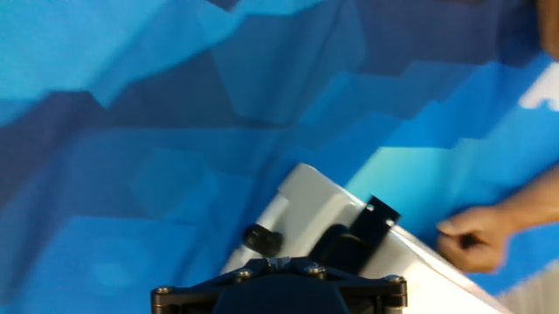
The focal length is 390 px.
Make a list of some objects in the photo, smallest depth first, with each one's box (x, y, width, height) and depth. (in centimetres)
1. black metal bracket: [309, 196, 91, 79]; 31.7 cm
2. black round knob: [244, 224, 39, 34]; 37.7 cm

